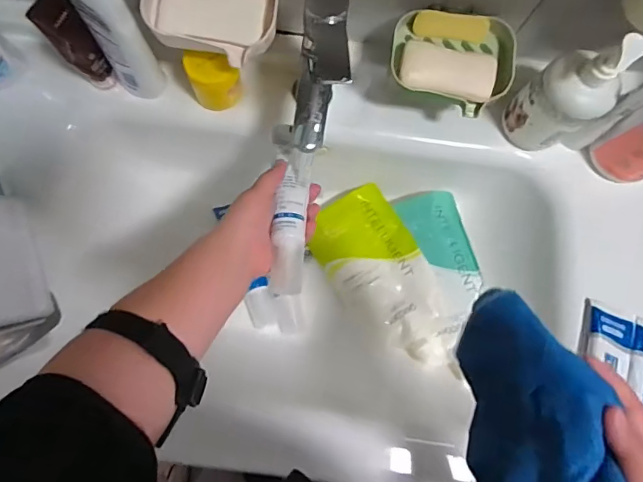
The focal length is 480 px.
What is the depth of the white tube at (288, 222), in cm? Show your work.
Opposite edges: (294, 149), (284, 295)
Physical size ≈ 14.9 cm
Apparent size = sqrt((294 - 284)^2 + (295 - 149)^2) = 146 px
Distance from the camera = focal length * physical size / apparent size = 480 * 14.9 / 146 = 49.0 cm
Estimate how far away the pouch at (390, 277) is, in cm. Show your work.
Opposite edges: (337, 196), (451, 370)
Physical size ≈ 28.3 cm
Apparent size = sqrt((451 - 337)^2 + (370 - 196)^2) = 208 px
Distance from the camera = focal length * physical size / apparent size = 480 * 28.3 / 208 = 65.3 cm
